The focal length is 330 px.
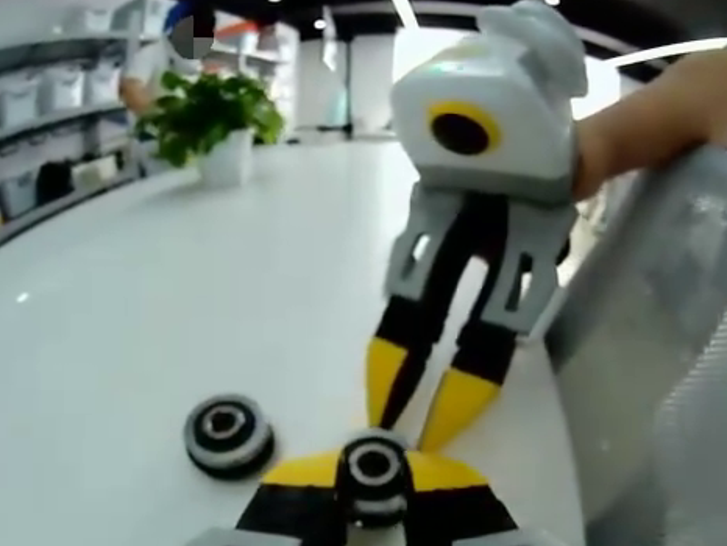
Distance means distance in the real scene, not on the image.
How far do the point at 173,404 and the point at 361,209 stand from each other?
39.7 cm

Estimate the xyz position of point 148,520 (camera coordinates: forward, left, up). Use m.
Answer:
(0.092, 0.096, -0.106)

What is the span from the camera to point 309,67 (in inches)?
177.66

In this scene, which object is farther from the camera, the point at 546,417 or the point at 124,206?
the point at 124,206

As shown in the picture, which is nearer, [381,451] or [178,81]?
[381,451]

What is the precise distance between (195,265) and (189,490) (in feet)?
0.844

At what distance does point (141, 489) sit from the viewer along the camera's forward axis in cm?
10.5

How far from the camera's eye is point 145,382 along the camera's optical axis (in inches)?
6.64

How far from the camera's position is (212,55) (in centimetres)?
264.5

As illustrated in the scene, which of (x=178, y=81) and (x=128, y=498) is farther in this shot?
(x=178, y=81)

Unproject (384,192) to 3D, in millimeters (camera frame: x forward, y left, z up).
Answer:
(605, -39, 150)

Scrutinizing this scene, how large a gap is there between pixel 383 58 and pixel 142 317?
5511 millimetres

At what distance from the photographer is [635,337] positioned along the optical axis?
0.503 ft

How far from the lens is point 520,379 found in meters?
0.179

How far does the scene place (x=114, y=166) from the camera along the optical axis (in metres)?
1.935

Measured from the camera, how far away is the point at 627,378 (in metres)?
0.144

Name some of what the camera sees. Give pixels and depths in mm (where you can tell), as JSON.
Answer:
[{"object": "wheel", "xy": [373, 464], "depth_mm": 117}, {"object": "mesh chair", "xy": [701, 384]}]

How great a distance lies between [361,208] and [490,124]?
41.0cm
